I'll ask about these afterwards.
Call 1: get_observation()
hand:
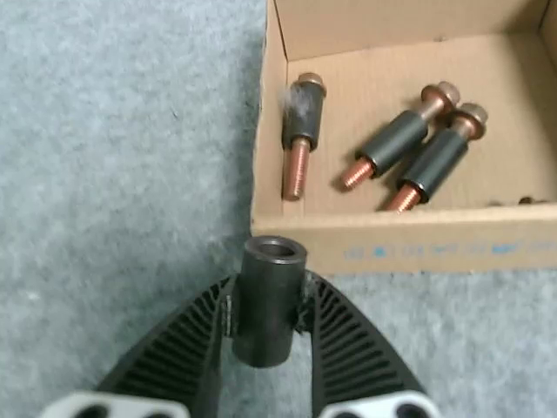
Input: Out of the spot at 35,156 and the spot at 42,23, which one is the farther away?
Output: the spot at 42,23
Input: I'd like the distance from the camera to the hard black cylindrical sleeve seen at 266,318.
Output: 117 mm
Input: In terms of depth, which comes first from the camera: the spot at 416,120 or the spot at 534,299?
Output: the spot at 534,299
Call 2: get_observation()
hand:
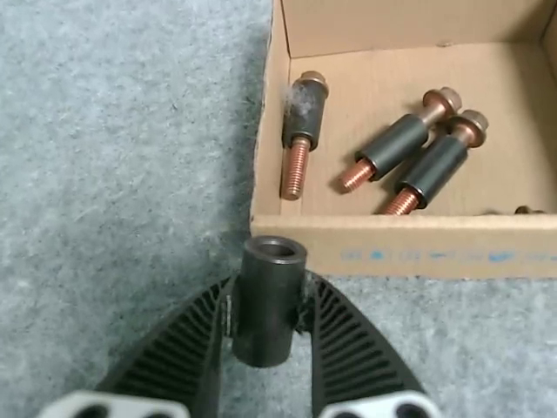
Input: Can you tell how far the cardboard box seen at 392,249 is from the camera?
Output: 143 mm
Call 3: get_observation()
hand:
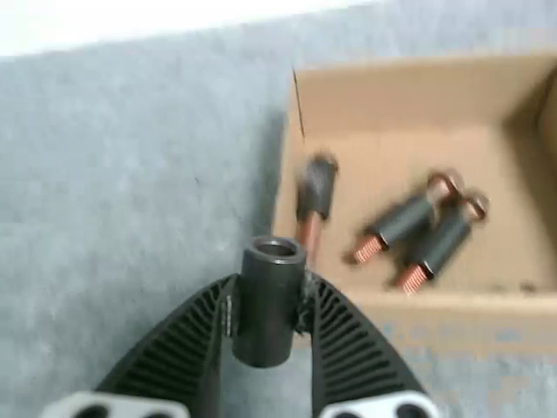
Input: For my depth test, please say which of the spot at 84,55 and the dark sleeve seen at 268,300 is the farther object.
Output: the spot at 84,55
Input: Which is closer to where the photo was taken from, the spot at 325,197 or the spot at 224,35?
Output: the spot at 325,197
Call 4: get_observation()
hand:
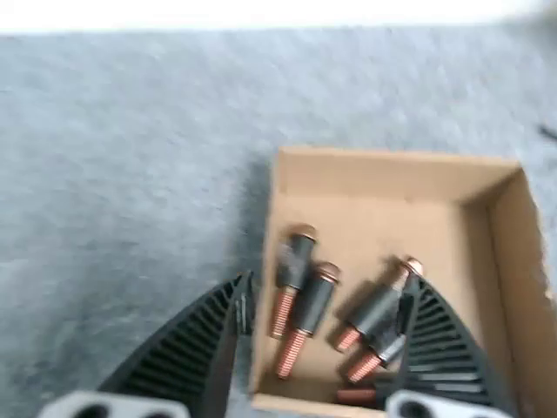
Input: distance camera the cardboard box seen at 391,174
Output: 253 mm
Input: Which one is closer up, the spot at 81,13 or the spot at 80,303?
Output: the spot at 80,303
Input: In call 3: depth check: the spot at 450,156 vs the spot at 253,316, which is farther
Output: the spot at 450,156
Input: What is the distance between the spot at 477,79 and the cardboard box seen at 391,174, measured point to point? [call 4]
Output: 153 mm
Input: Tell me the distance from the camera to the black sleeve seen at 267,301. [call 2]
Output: 115 mm
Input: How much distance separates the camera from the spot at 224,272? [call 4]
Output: 259 mm
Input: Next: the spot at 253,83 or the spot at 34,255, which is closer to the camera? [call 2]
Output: the spot at 34,255
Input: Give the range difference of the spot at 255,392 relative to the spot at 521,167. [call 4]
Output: -53 mm
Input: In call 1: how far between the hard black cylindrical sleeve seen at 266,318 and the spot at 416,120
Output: 122 mm
